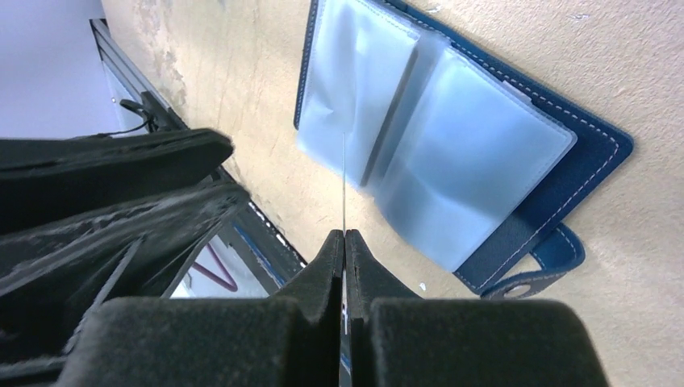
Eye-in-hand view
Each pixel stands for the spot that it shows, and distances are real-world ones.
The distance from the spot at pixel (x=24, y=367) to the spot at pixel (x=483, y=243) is 174 mm.
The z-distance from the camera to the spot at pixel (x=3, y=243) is 92 mm.
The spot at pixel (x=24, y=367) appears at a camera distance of 108 mm.
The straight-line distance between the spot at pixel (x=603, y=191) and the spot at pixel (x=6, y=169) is 195 mm.
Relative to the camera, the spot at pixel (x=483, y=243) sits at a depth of 160 mm.
